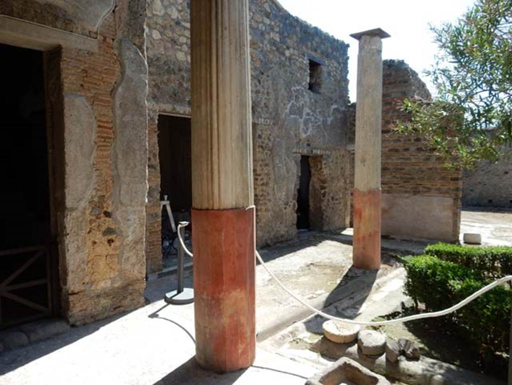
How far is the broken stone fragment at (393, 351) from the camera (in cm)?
360.9
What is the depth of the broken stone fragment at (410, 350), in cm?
367.6
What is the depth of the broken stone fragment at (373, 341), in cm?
376.4
